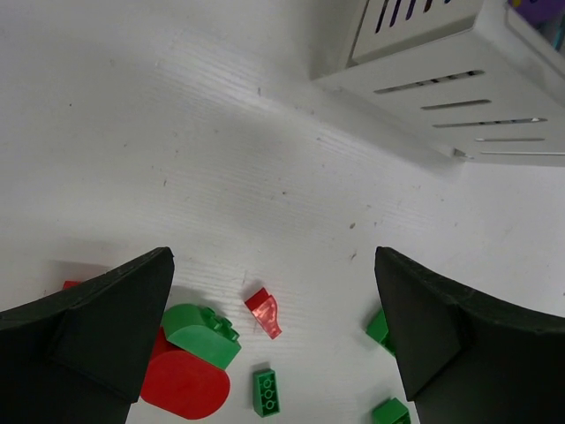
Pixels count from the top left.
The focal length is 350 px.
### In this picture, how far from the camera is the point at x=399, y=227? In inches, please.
Depth: 12.3 inches.

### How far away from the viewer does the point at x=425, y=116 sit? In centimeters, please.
It's 24.7 centimeters away.

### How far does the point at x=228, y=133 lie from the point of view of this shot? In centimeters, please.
Around 22.9 centimeters.

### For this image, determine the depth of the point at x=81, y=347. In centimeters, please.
8.5 centimeters or so.

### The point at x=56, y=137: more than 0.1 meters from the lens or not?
yes

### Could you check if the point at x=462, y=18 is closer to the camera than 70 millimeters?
no

